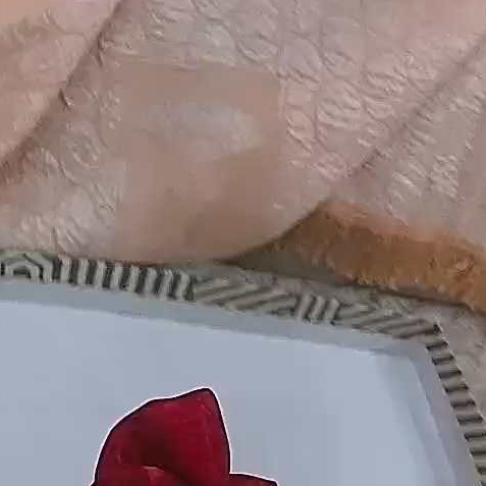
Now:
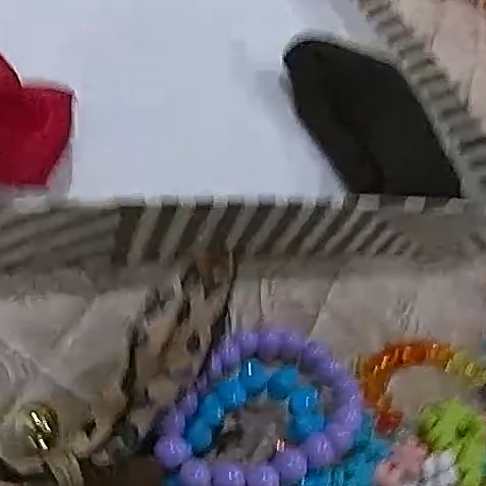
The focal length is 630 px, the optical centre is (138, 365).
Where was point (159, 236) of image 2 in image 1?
out of view
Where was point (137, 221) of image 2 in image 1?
out of view
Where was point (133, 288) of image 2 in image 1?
out of view
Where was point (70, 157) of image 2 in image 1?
out of view
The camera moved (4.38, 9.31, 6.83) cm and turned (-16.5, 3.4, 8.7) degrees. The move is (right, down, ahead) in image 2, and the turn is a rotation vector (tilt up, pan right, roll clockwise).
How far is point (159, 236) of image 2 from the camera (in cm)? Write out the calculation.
Match in image 1: out of view, so can't triangulate
Depth by eye ≈ 20.5 cm
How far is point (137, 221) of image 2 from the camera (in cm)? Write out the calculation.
Match in image 1: out of view, so can't triangulate
Depth by eye ≈ 19.5 cm
